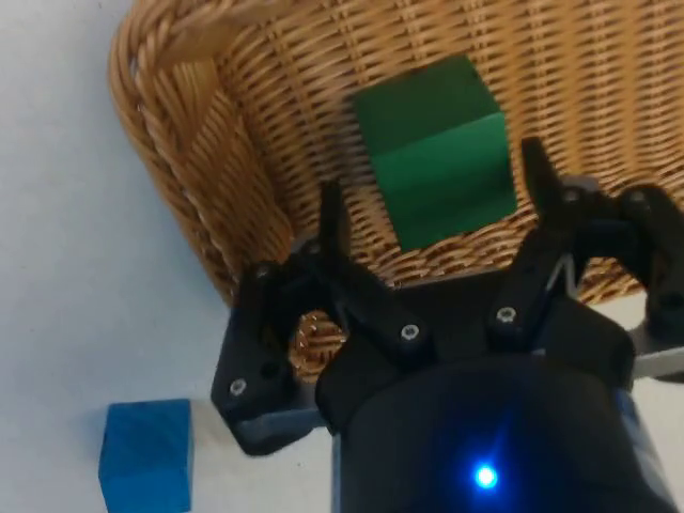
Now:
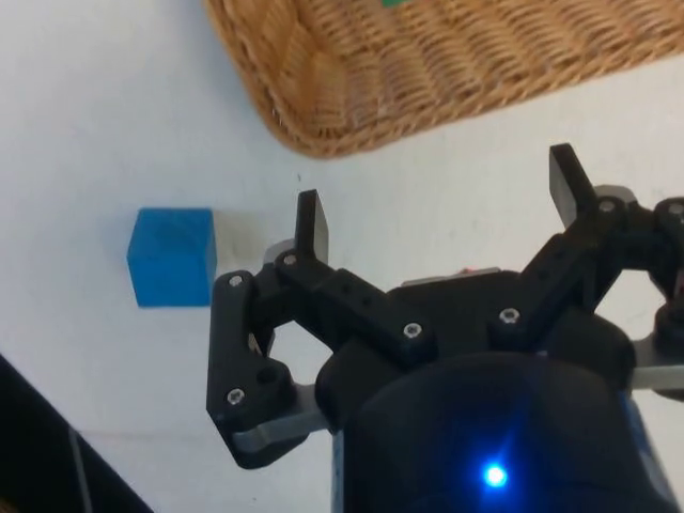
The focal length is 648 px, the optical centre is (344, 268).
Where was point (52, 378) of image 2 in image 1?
out of view
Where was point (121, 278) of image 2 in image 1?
[85, 469]
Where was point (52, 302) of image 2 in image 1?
[7, 497]
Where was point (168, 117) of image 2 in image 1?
[143, 319]
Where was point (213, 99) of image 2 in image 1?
[194, 300]
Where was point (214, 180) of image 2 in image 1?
[193, 372]
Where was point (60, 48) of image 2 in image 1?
[20, 264]
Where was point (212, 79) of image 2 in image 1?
[193, 282]
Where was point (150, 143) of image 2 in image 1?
[122, 344]
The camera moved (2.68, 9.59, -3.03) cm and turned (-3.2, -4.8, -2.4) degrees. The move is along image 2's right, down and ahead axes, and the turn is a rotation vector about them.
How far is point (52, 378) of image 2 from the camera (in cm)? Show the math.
Same point in image 1: out of view, so can't triangulate
Estimated depth ~ 57.2 cm
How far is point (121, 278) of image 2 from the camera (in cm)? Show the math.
Same point in image 1: (85, 469)
Lens distortion: small
Without the rotation = (85, 469) rotated by (3.2, 4.8, 2.4) degrees = (142, 415)
Disparity in y = 415 - 278 = 137 px
Pixels from centre = 415 - 268 = 147 px
Depth = (focal length * move down - pixels from centre * move ahead) / disparity = (648 * 9.59 - 147 * (-3.03)) / 137 = (6214.32 - (-445.41)) / 137 = 6659.73 / 137 = 48.6 cm
